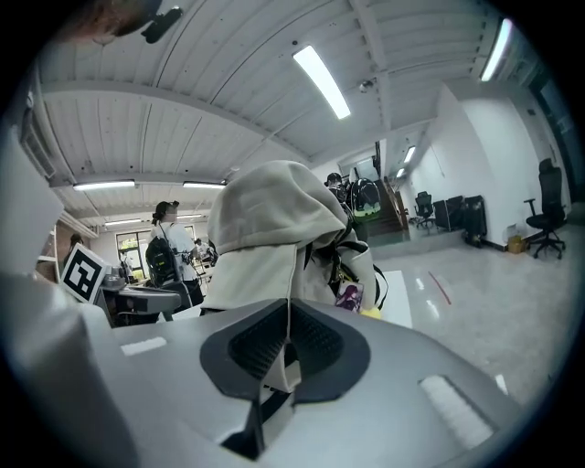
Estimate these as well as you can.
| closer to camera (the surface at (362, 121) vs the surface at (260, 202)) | surface at (260, 202) |
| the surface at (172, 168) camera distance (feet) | 8 |
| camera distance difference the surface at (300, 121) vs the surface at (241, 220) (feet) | 6 |
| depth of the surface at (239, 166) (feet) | 10 |
